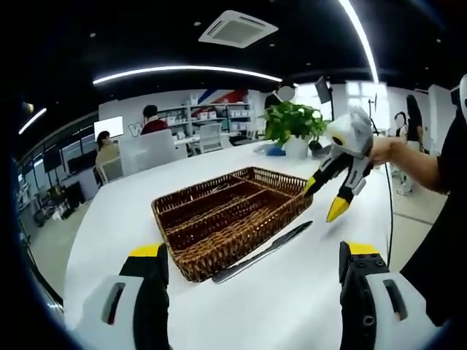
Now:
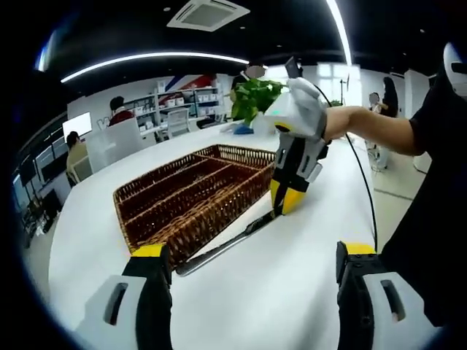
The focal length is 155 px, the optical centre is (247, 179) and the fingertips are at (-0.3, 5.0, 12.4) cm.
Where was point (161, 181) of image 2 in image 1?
[200, 198]
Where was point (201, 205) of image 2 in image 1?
[238, 224]
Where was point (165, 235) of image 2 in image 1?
[203, 247]
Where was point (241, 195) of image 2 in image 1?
[274, 219]
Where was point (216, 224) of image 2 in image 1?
[251, 243]
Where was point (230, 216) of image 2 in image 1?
[264, 237]
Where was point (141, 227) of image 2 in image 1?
[181, 238]
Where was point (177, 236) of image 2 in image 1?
[218, 251]
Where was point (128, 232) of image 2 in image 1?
[170, 242]
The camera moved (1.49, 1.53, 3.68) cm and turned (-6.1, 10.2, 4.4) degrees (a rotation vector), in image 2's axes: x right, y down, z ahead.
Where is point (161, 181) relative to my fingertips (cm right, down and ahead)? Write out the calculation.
In image 1: (200, 198)
Lens distortion: too large to triangulate
Depth by eye ≈ 29.4 cm
Right of the camera ≈ -18.3 cm
Down from the camera ≈ 0.3 cm
Offset = (right, down, depth) − fingertips = (-18.3, 0.3, 29.4) − (-0.3, 5.0, 12.4) = (-18.0, -4.7, 17.0) cm
Is that point where the fingertips would close? no
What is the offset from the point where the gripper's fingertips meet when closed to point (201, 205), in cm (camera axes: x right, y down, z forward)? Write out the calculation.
In image 1: (238, 224)
Lens distortion: too large to triangulate
Depth by eye ≈ 27.7 cm
Right of the camera ≈ -8.5 cm
Down from the camera ≈ 4.8 cm
Offset = (right, down, depth) − fingertips = (-8.5, 4.8, 27.7) − (-0.3, 5.0, 12.4) = (-8.2, -0.2, 15.3) cm
Is that point where the fingertips would close? no
